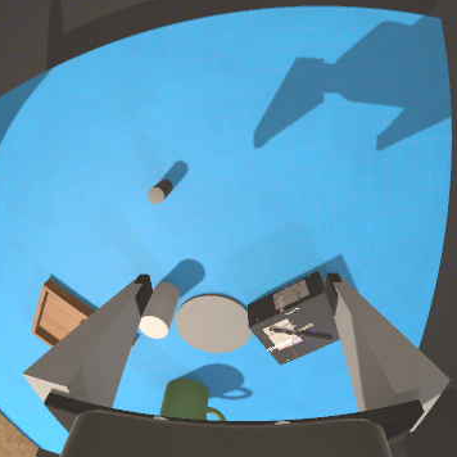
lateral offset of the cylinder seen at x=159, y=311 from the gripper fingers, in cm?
Left by 8.1 cm
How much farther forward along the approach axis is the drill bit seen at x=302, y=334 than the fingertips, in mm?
82 mm
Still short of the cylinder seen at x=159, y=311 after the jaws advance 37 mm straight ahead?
Yes
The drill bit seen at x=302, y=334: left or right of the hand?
Right
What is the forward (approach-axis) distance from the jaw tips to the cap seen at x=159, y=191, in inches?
3.6 in
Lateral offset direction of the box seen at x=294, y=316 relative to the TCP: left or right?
Right
